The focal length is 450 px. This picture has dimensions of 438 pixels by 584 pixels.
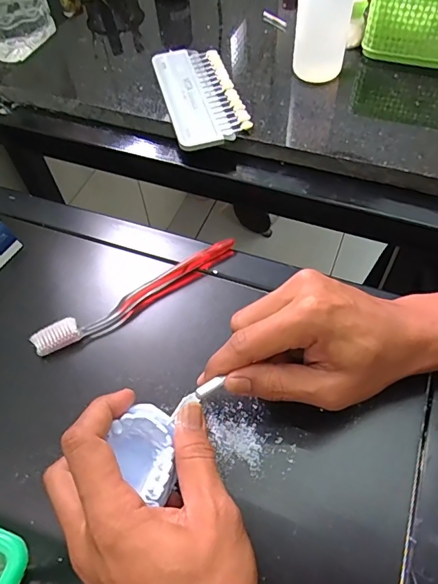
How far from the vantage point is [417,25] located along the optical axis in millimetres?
420

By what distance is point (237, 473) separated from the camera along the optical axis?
311 mm

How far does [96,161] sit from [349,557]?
0.397 m

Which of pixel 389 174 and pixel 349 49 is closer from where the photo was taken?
pixel 389 174

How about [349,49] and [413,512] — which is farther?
[349,49]

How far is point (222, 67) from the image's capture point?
0.444 metres

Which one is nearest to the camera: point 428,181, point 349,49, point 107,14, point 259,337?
point 259,337

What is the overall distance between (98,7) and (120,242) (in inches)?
18.15

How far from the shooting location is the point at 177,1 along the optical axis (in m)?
0.563

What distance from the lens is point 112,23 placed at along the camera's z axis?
684 millimetres

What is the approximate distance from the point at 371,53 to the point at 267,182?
0.198 metres

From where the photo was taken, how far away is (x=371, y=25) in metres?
0.436

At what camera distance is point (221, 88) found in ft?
1.418

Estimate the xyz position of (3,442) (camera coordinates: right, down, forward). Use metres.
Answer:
(-0.200, 0.139, 0.415)

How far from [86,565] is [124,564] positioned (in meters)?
0.027

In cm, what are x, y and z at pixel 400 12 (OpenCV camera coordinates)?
(16.9, -26.0, 41.5)

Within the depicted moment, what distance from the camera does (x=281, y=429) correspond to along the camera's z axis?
0.327 m

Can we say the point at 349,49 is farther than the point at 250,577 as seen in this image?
Yes

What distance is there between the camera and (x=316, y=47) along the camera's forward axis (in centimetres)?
42.3

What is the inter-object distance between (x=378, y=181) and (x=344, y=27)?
0.155 meters

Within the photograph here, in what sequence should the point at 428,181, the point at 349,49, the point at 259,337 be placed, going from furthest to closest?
the point at 349,49 → the point at 428,181 → the point at 259,337

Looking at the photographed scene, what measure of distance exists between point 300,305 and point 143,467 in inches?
5.48

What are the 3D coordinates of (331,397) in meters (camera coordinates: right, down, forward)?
(0.071, 0.066, 0.281)
